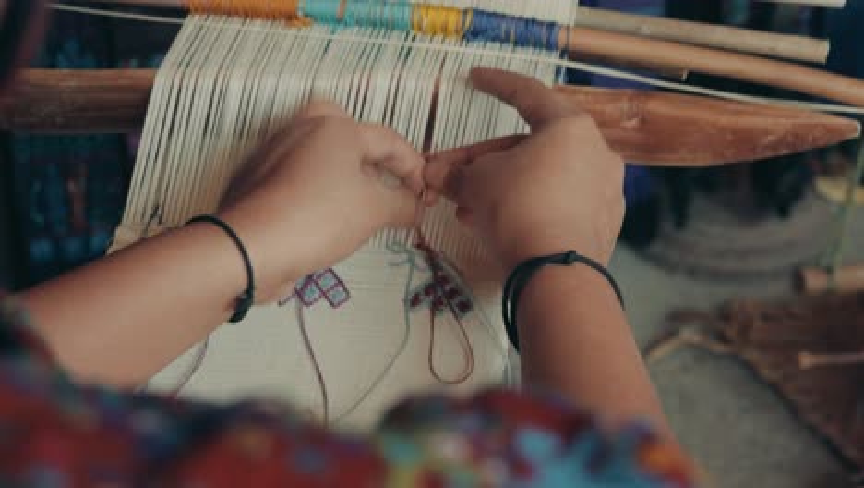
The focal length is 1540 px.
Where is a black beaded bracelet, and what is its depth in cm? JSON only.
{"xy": [527, 278], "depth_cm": 94.7}
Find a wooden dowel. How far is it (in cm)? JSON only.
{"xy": [708, 36], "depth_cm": 111.1}
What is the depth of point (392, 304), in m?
1.087
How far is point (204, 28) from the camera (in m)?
1.130
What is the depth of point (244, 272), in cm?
96.9
